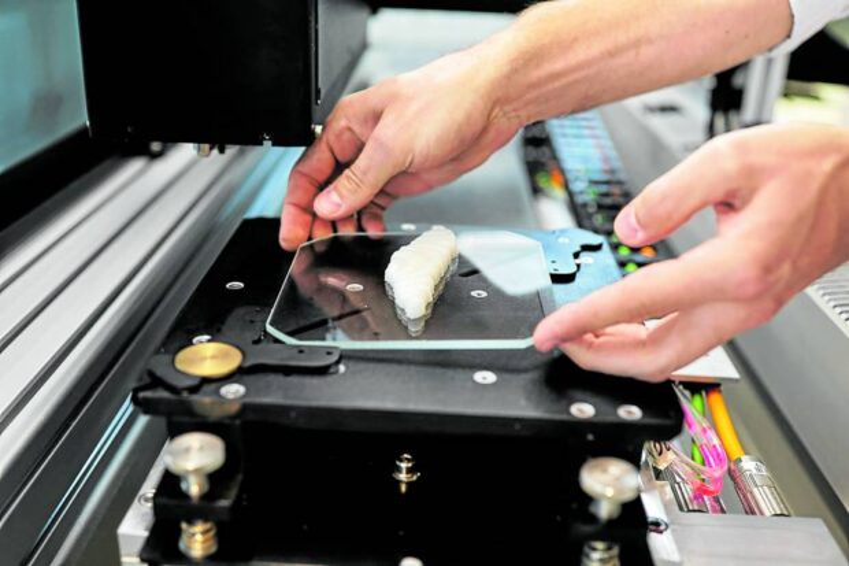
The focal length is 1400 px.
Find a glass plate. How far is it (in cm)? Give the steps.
Position in the image: (370, 314)
Edges: (277, 300), (551, 289)
Apparent size = √((551 − 277)² + (300 − 289)²) = 274 px
True size ≈ 14.3 cm
Distance from the camera = focal length × true size ÷ apparent size = 1400 × 14.3 ÷ 274 = 73.1 cm
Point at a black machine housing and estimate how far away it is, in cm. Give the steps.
Position in the image: (377, 421)
Edges: (134, 400), (668, 437)
Apparent size = √((668 − 134)² + (437 − 400)²) = 535 px
True size ≈ 24.7 cm
Distance from the camera = focal length × true size ÷ apparent size = 1400 × 24.7 ÷ 535 = 64.6 cm
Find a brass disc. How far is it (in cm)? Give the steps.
Position in the image: (208, 359)
Edges: (174, 361), (243, 358)
Apparent size = √((243 − 174)² + (361 − 358)²) = 69 px
True size ≈ 3.2 cm
Distance from the camera = focal length × true size ÷ apparent size = 1400 × 3.2 ÷ 69 = 64.9 cm
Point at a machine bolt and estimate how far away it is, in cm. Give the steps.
Position in the image: (195, 461)
Edges: (188, 495), (200, 432)
Apparent size = √((200 − 188)² + (495 − 432)²) = 64 px
True size ≈ 2.8 cm
Distance from the camera = focal length × true size ÷ apparent size = 1400 × 2.8 ÷ 64 = 61.2 cm
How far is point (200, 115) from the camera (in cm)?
74.4
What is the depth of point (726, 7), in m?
0.859
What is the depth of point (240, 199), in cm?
101.5
